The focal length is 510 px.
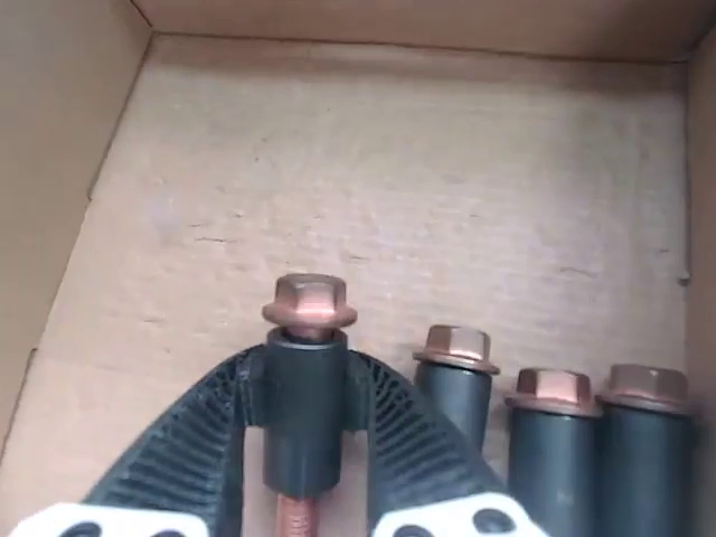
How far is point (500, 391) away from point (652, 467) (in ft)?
0.121

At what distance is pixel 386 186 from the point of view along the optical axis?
0.156m

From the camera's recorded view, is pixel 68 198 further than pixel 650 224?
Yes

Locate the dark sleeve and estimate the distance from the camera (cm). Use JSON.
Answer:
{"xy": [304, 420], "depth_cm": 10.8}

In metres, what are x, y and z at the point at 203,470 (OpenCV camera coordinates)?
(-0.024, 0.035, 0.085)

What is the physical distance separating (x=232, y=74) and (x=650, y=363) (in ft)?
0.517

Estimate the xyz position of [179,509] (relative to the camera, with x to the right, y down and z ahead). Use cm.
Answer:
(-2.6, 3.8, 7.7)

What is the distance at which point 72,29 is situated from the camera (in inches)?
5.94

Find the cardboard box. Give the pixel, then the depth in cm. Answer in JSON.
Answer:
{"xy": [369, 180], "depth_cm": 15.8}

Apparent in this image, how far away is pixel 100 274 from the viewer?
0.550 feet

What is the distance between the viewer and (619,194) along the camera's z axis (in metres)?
0.142

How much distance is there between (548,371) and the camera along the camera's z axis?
0.118 m

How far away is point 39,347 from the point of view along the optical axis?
0.161 m

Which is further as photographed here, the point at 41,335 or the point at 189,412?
the point at 41,335

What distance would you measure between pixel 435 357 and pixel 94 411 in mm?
105

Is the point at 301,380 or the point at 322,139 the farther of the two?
the point at 322,139

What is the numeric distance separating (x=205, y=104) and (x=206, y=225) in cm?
4.6

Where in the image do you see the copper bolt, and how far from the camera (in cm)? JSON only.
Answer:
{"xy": [310, 303], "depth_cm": 10.8}

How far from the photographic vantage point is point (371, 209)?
15.5cm

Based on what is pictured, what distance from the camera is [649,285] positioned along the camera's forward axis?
0.133 metres
